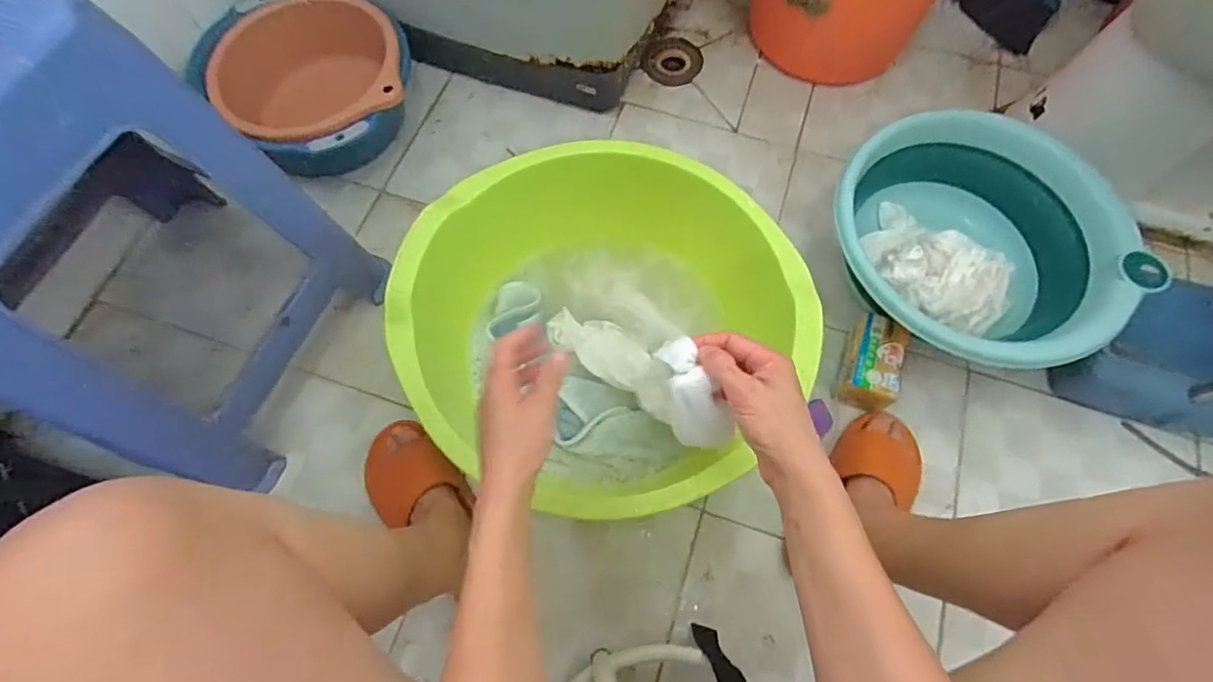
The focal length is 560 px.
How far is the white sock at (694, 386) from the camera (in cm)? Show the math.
Edges: (664, 344), (715, 447)
Real size ≈ 8.9 cm
Size in the image = sqrt((715 - 664)^2 + (447 - 344)^2) = 115 px
Distance = focal length * real size / size in the image = 560 * 8.9 / 115 = 43.3 cm
